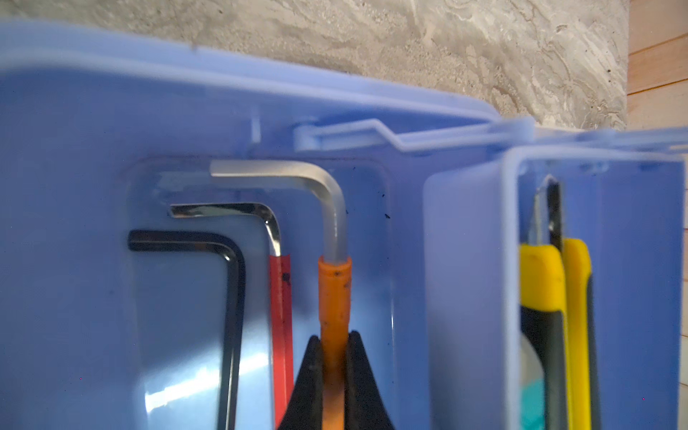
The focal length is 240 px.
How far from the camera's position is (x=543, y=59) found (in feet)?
0.761

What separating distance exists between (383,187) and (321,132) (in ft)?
0.310

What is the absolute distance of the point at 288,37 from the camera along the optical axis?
12.7 cm

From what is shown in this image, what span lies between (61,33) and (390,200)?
5.73 inches

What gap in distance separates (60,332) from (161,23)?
12.6 centimetres

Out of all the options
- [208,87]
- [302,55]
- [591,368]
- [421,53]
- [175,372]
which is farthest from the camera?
[421,53]

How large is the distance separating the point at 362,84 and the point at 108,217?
0.358 ft

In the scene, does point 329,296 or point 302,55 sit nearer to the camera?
point 329,296

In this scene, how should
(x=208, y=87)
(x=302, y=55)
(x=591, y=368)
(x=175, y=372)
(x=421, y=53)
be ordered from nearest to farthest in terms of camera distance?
1. (x=208, y=87)
2. (x=591, y=368)
3. (x=175, y=372)
4. (x=302, y=55)
5. (x=421, y=53)

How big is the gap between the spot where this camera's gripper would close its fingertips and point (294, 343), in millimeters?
44

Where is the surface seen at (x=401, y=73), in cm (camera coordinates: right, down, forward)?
(4.9, -8.6, 16.0)

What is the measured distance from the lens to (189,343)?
109 millimetres

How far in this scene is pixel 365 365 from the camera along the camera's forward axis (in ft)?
0.246

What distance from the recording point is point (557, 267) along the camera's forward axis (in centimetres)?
7.8

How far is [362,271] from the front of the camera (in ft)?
0.487

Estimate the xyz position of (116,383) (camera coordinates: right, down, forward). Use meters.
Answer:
(-0.088, 0.068, 0.101)

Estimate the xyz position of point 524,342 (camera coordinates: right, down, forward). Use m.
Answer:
(0.057, 0.036, 0.069)

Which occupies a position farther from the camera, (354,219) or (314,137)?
(354,219)

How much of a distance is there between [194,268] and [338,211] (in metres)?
0.073

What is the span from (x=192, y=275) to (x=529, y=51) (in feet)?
1.046

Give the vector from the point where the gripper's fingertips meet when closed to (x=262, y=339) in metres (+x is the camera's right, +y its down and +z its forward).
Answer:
(-0.032, 0.011, 0.029)

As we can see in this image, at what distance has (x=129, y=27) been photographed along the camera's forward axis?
0.100 meters

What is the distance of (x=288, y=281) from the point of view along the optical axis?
0.123 metres

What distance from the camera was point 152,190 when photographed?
0.102m

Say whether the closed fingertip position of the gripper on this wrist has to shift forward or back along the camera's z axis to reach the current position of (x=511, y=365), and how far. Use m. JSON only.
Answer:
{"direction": "back", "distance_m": 0.046}

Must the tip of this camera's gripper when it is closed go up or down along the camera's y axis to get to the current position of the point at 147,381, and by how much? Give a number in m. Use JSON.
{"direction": "down", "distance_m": 0.018}

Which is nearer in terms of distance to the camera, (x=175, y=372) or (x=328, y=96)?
(x=328, y=96)
